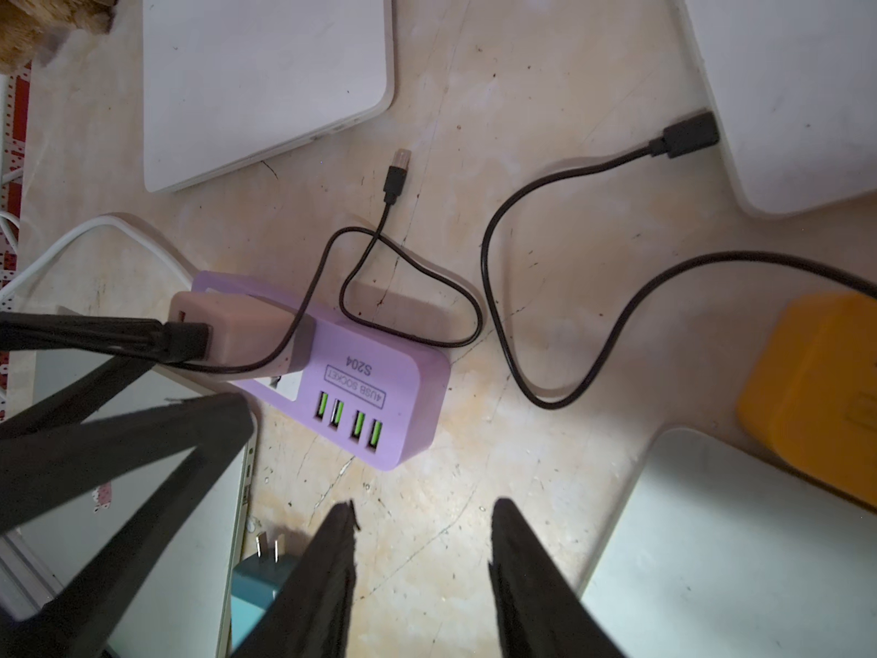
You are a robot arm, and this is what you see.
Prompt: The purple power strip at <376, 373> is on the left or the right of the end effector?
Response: left

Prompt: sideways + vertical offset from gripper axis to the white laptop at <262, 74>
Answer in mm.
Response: left 93; up 114

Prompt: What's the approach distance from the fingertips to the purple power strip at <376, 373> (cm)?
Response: 7.0

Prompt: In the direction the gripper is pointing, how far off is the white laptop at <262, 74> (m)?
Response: 0.192

